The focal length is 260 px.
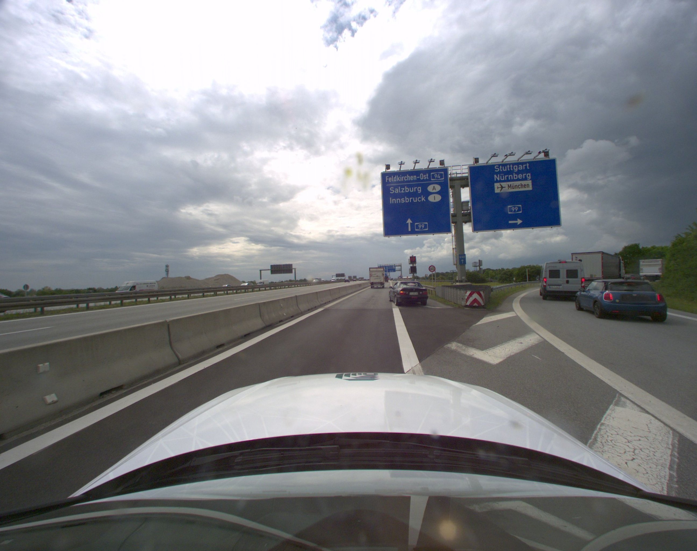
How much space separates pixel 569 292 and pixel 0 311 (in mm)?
28962

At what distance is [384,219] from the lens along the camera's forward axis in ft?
74.0

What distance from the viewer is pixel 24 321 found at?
11348 millimetres

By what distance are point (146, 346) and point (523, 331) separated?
8681mm

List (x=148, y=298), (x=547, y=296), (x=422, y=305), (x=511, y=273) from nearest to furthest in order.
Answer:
1. (x=422, y=305)
2. (x=547, y=296)
3. (x=148, y=298)
4. (x=511, y=273)

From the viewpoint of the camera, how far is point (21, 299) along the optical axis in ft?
46.2

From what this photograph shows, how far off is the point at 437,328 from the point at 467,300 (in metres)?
5.90

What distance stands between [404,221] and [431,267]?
8.80 metres

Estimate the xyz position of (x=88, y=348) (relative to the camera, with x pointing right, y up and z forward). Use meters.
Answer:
(-3.56, -0.99, 3.50)

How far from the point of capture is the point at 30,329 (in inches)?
363

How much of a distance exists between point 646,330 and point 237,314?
1133cm

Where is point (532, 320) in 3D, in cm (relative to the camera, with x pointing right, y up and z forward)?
(622, -159, 906)

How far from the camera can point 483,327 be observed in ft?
25.4

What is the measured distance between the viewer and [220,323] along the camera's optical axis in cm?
629

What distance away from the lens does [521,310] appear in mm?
11493

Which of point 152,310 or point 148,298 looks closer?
point 152,310

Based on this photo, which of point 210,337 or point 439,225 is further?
point 439,225

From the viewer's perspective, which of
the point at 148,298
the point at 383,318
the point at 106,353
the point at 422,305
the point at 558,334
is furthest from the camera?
the point at 148,298

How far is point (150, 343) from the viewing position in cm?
441

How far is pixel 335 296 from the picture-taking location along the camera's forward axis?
20.0m

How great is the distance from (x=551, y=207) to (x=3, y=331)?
31.4m

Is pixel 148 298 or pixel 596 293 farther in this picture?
pixel 148 298

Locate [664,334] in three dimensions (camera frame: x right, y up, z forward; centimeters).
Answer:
(809, -156, 678)
